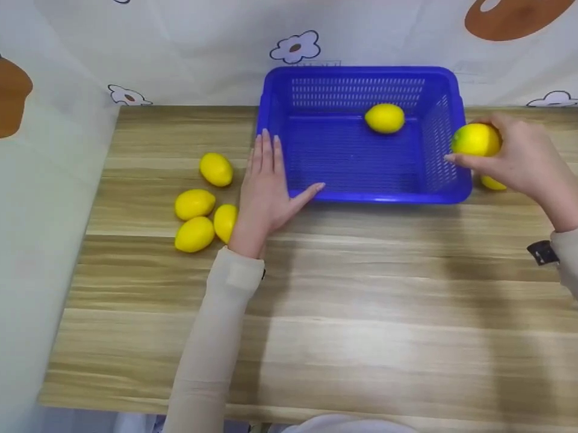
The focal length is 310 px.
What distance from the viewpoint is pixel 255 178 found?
49.2cm

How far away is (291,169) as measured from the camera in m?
0.63

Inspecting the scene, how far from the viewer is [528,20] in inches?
17.82

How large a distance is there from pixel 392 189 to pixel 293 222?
0.20 m

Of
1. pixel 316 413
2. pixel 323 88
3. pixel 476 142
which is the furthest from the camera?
pixel 323 88

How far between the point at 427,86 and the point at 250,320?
53.9 centimetres

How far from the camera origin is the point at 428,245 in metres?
0.57

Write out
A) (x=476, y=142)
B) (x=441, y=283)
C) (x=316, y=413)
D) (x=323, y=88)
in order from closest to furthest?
(x=476, y=142)
(x=316, y=413)
(x=441, y=283)
(x=323, y=88)

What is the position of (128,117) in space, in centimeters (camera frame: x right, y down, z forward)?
(-36.2, -22.1, 70.5)

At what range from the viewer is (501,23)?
0.46 metres

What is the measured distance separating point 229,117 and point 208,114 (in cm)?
4.8

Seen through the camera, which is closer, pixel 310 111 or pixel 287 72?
pixel 287 72

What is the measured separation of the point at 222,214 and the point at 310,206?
0.540 feet

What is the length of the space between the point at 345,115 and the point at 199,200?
347 mm

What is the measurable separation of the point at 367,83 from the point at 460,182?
0.854ft

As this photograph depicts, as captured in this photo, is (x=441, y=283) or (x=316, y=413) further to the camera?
(x=441, y=283)

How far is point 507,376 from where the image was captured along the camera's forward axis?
0.49 m

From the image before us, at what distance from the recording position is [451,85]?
1.813 ft

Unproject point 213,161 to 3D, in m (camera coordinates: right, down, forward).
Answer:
(-0.145, -0.105, 0.604)

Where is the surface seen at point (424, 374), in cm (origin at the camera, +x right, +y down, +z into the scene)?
(21.5, 25.0, 49.8)

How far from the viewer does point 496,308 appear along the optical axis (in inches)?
20.73

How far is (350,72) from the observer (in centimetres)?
58.9

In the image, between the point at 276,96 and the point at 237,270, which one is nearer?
the point at 237,270
